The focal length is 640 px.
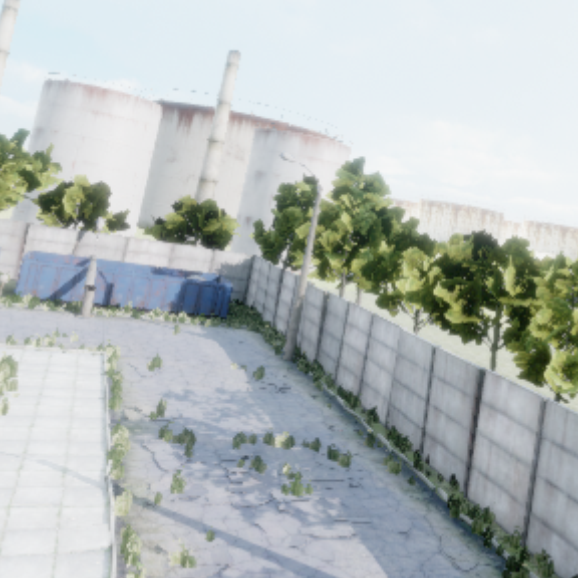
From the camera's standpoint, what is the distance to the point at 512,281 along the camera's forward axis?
2674 centimetres

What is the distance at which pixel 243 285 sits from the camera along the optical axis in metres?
50.0

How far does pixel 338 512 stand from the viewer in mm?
18113

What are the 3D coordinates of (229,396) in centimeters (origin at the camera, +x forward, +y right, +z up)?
(2702, -200, -383)

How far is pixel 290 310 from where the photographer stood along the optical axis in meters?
39.2

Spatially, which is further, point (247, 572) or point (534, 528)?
point (534, 528)

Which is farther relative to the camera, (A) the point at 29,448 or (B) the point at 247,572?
(A) the point at 29,448

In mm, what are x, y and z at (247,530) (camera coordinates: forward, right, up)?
(16738, -729, -5341)

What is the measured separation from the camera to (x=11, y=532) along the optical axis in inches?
615

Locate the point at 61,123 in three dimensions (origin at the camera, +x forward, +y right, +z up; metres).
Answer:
(73.22, -24.35, 18.69)

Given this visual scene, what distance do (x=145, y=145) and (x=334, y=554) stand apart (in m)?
67.9

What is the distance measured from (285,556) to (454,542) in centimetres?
441

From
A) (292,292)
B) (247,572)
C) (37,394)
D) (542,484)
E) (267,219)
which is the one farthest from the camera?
(267,219)

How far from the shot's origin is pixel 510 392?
60.2 ft

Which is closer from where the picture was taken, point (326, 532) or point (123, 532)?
point (123, 532)

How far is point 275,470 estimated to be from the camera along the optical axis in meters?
20.3

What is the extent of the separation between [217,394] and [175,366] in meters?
3.98

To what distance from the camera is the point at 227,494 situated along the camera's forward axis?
60.3 ft

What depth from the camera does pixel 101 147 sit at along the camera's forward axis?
73.7m

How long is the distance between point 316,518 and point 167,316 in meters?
23.9

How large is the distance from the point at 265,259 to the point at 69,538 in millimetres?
32655

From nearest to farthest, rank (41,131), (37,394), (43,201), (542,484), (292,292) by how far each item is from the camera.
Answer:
(542,484), (37,394), (292,292), (43,201), (41,131)

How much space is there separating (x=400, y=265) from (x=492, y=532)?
15.8m
